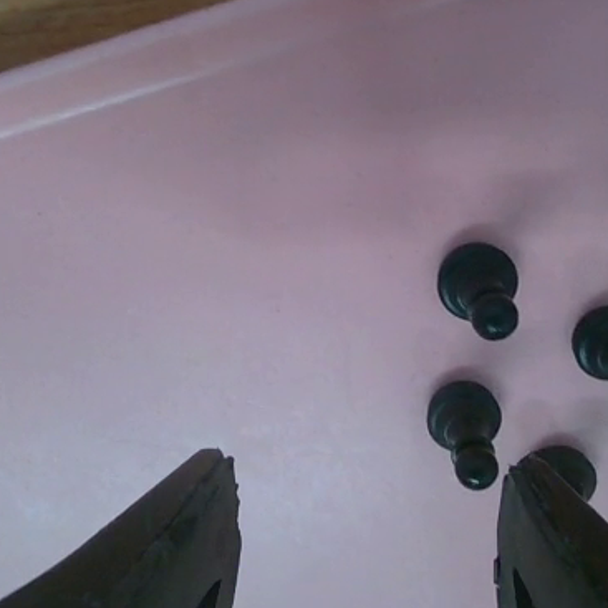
How far away along the pointing direction is the pawns at (466, 431) from the gripper fingertips? (in centimeters)
Answer:
About 3.1cm.
How far do I need to slide sideways to line up with the pawns at (466, 431)? (in centimeters)
Answer:
Right: 1.8cm.
